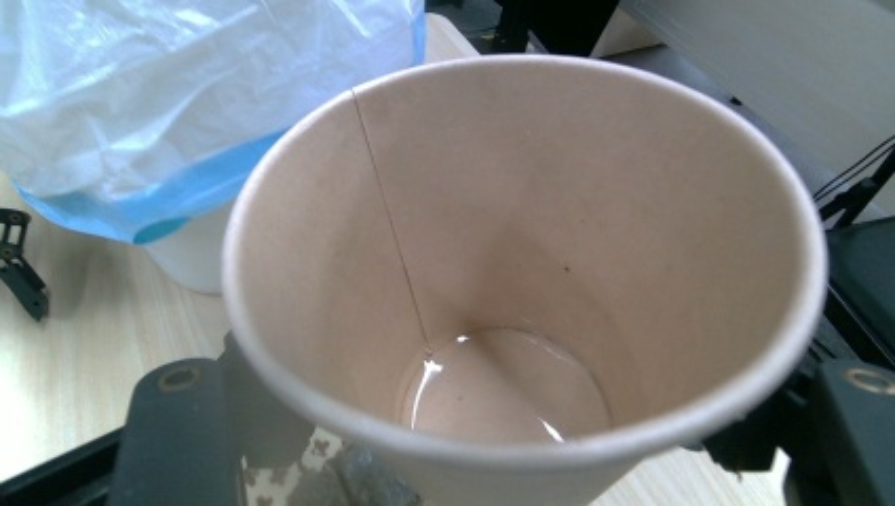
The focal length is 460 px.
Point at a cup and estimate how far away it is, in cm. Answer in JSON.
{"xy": [526, 254], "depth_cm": 15.1}
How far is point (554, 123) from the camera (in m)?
0.10
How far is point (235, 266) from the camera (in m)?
0.07
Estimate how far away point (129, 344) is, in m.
0.31
